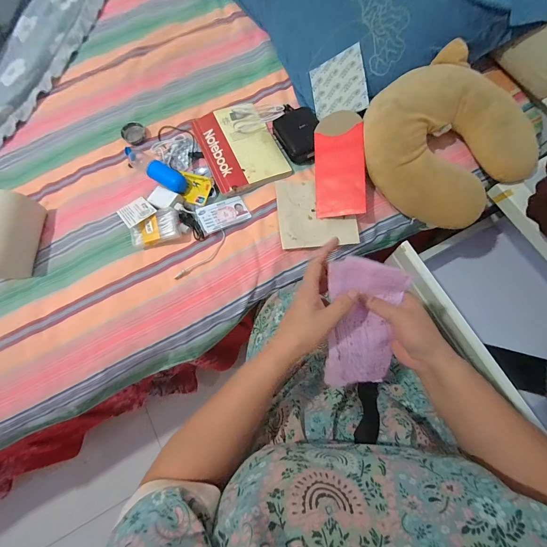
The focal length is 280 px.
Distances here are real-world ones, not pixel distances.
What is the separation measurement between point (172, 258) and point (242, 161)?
22.1cm

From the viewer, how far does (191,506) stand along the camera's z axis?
25.7 cm

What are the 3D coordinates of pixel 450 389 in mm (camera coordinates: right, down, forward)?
(201, 132, 323)

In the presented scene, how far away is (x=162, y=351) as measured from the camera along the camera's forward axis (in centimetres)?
49.3

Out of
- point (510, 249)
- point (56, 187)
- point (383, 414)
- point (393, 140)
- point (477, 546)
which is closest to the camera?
point (477, 546)

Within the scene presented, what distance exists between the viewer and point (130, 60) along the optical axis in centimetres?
64.5

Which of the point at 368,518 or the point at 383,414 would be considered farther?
the point at 383,414

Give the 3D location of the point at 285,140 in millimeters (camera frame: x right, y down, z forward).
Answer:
(22, -254, 538)

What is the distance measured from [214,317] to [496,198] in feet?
1.827

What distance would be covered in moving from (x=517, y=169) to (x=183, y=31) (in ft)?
2.526

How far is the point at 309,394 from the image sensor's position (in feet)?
1.430

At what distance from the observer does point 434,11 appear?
0.489 metres

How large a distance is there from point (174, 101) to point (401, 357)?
64.5 centimetres

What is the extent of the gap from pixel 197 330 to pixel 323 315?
0.855 ft

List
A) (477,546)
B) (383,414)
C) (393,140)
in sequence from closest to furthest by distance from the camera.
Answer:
(477,546) → (383,414) → (393,140)

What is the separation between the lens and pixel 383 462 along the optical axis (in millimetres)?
275

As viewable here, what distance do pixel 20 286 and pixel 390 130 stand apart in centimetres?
68.8

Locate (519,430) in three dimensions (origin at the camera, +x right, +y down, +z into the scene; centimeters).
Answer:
(26.3, 16.7, 30.2)

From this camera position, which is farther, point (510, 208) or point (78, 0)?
point (78, 0)

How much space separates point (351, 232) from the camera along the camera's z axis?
0.500m

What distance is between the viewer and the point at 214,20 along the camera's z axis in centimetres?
67.3

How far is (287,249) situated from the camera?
19.48 inches

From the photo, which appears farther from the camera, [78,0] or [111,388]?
[78,0]
